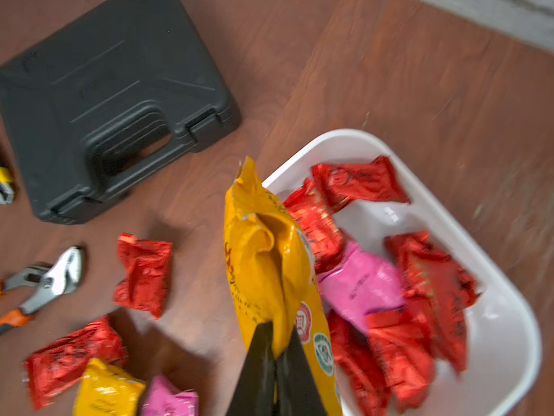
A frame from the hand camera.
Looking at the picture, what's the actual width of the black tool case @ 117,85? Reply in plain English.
Close to 22 cm.
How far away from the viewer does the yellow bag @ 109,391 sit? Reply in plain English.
25 cm, roughly.
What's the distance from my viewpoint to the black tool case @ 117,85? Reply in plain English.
I'd say 28 cm.
